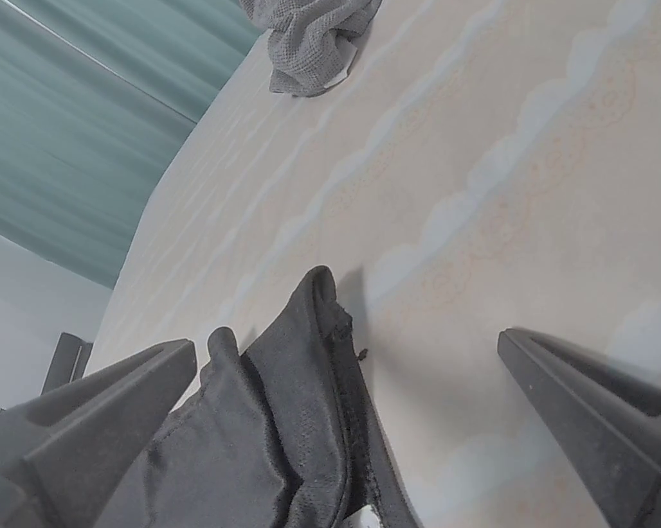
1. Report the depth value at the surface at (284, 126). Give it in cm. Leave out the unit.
29.7
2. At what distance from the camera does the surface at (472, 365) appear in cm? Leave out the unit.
9.5
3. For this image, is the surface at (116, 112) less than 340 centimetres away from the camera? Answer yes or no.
yes
